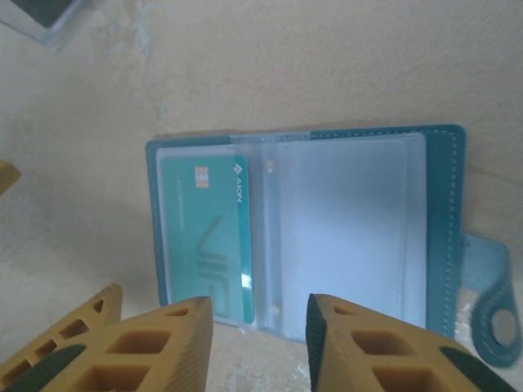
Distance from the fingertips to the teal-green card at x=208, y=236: 8 cm.
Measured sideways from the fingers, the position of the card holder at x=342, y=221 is 3 cm right.
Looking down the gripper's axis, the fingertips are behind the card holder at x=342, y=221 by 5 cm.
